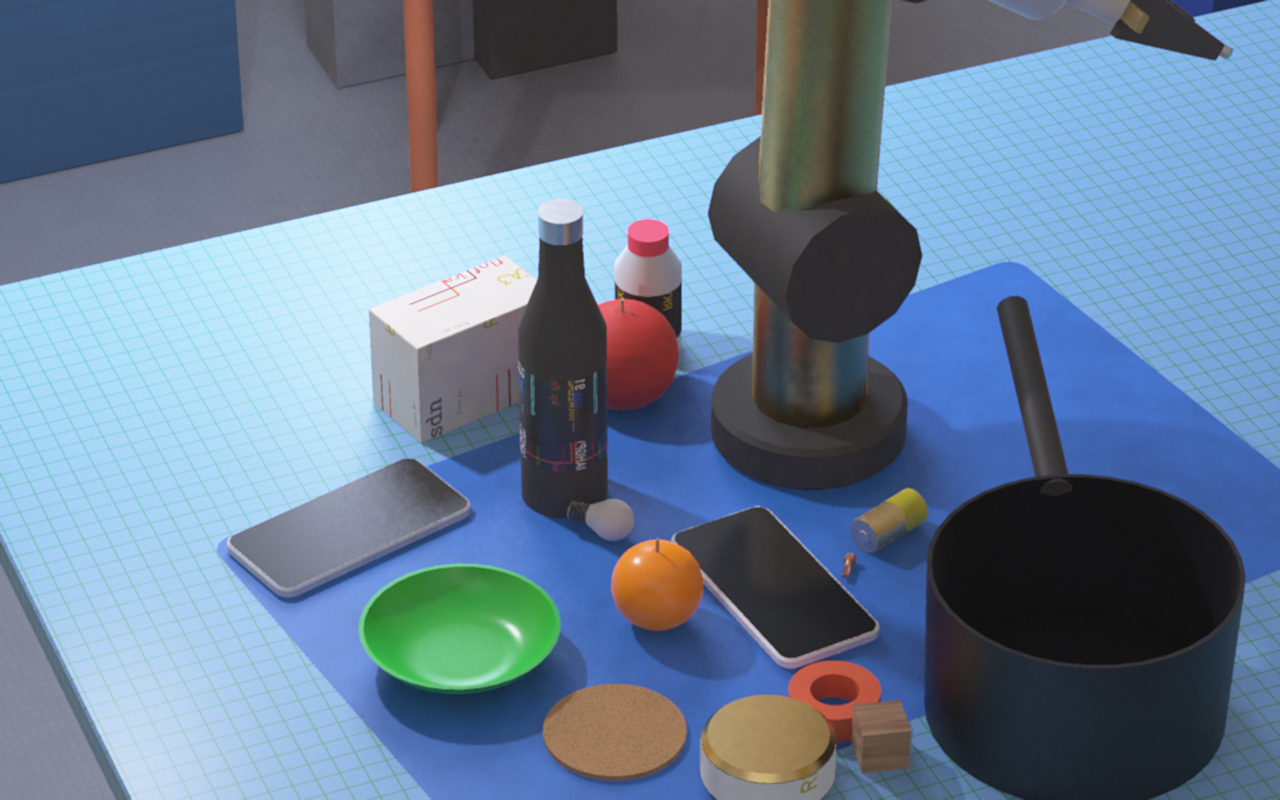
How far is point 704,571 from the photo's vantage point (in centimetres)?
275.9

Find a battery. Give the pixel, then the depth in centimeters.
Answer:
(889, 520), 278.0 centimeters

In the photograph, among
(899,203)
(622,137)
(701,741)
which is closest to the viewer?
(701,741)

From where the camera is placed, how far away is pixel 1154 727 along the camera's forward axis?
2544 mm

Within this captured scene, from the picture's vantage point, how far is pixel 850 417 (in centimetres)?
285.5

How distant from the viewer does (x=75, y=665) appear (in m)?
2.691

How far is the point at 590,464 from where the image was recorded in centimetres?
280.2

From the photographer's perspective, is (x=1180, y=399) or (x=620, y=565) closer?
(x=620, y=565)

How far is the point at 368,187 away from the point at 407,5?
477 millimetres

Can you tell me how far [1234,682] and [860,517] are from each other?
280 millimetres

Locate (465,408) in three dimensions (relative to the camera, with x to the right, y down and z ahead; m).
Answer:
(-0.123, 0.006, 2.902)

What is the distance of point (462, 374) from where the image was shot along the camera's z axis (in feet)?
9.462

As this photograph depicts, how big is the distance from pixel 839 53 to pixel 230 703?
578mm

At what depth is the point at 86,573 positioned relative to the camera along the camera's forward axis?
9.093 ft

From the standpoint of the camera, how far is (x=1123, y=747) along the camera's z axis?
8.355ft

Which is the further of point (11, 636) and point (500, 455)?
point (11, 636)

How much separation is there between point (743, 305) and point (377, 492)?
353 mm

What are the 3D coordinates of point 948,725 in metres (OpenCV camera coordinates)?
(0.195, 0.206, 2.600)
